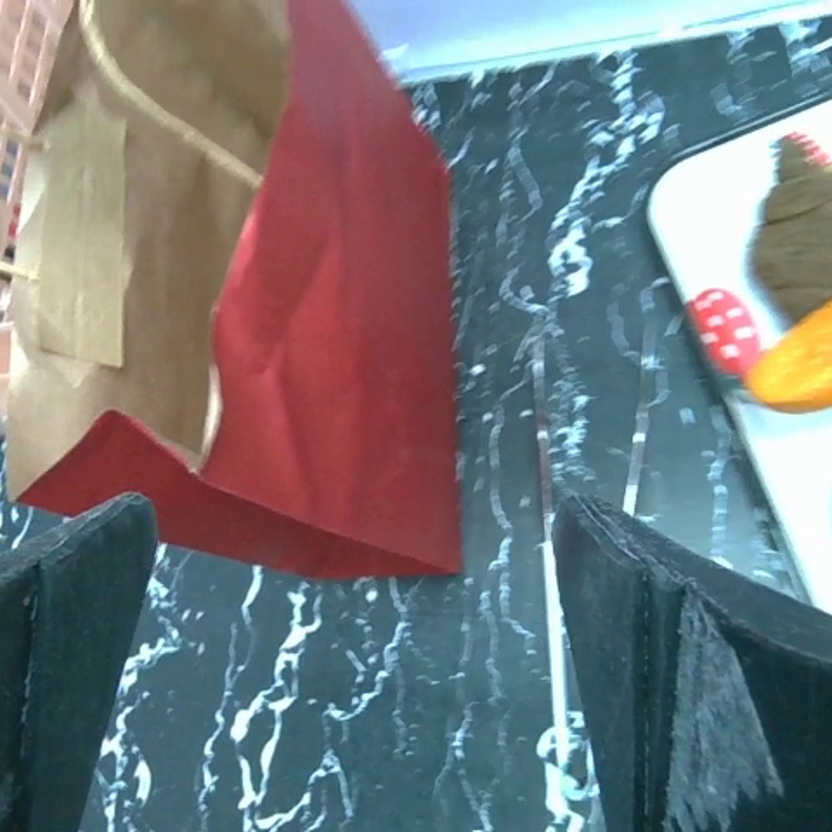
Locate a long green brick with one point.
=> I can't answer that: there isn't a long green brick in the photo.
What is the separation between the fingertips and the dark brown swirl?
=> I'd put it at 385 millimetres.
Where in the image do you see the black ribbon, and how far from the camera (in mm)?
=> No black ribbon in view, so I can't say.
